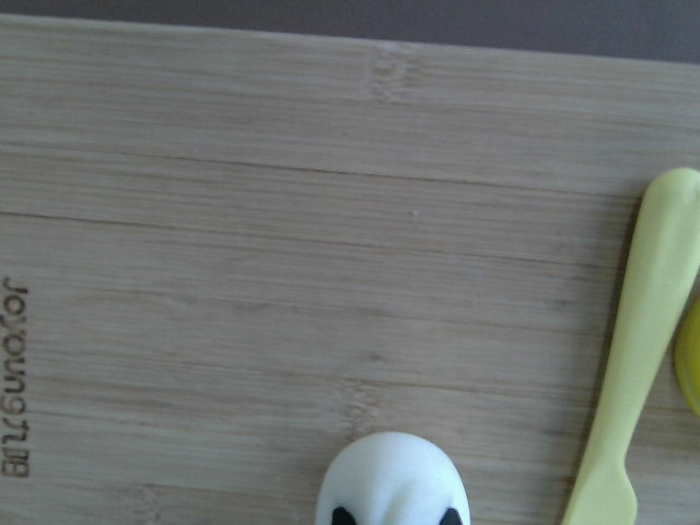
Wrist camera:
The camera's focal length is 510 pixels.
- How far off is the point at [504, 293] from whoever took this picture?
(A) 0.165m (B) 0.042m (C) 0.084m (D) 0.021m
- A
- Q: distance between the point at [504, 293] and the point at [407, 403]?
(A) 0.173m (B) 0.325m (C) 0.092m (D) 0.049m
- D
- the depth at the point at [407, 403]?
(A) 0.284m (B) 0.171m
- B
